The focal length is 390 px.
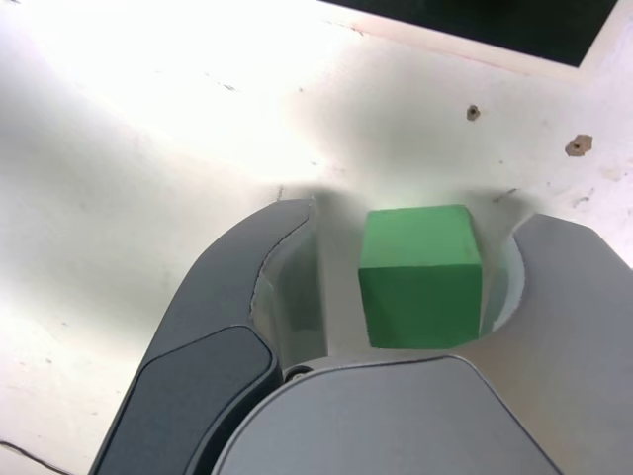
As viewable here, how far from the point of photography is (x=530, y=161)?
5.49 inches

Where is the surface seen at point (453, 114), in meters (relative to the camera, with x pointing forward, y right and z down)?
(0.136, 0.049, -0.044)

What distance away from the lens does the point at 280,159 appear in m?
0.158

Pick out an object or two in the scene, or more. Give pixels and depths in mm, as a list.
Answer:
- green cube (420, 272): 128 mm

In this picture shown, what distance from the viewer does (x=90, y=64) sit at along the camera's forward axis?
15.0cm

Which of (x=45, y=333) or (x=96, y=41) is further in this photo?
(x=45, y=333)

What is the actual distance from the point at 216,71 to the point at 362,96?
0.180 ft

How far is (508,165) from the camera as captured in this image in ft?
0.465

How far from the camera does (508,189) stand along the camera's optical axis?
147mm

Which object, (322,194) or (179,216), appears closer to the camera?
(322,194)

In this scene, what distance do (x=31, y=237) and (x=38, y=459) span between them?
0.316 meters

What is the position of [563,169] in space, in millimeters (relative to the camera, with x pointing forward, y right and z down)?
(139, 91, -25)

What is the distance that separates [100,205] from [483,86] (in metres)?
0.176

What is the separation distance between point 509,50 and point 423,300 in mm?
85

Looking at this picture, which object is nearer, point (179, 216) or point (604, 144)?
point (604, 144)

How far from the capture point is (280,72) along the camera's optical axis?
13.9cm

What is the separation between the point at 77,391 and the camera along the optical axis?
0.969 feet

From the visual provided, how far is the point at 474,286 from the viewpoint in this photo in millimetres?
127
